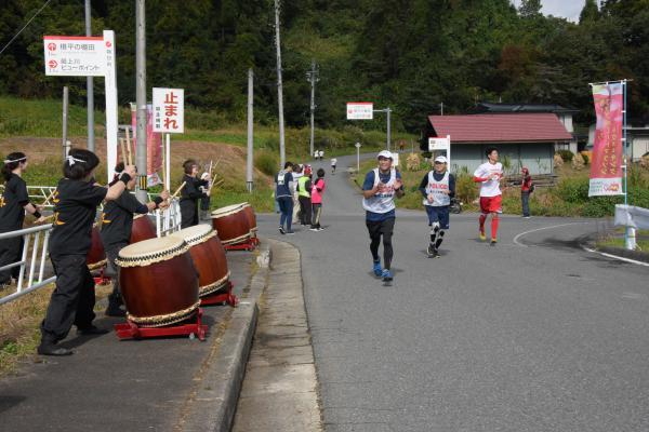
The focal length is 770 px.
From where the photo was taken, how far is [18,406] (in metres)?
4.73

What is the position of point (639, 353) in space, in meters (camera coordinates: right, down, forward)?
(2.63, 1.15, 6.41)

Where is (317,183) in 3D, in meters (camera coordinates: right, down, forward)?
(-0.20, -0.96, 22.39)

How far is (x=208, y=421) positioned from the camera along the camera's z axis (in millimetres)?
4441

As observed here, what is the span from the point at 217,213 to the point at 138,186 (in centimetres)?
223

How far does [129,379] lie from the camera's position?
5.44 meters

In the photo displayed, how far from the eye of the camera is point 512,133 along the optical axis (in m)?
48.8

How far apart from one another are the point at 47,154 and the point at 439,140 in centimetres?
2036

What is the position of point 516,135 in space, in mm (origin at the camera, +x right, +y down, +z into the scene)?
(12199, -5120, 48844)

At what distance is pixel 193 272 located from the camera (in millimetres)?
6832

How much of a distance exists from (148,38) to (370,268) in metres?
69.8

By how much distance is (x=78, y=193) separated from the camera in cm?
643

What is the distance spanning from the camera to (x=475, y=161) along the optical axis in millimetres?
49219

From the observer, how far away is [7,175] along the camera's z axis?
377 inches

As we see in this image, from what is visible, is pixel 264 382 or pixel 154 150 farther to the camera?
pixel 154 150

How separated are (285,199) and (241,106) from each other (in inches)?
2232

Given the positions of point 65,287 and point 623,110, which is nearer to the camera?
point 65,287

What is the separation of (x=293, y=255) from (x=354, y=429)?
1044cm

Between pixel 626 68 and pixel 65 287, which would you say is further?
pixel 626 68

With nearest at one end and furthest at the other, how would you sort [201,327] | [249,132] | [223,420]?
[223,420] < [201,327] < [249,132]

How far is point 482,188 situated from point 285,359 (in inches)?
388

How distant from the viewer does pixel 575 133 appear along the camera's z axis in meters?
71.9

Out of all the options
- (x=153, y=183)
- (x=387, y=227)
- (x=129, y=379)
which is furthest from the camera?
(x=153, y=183)
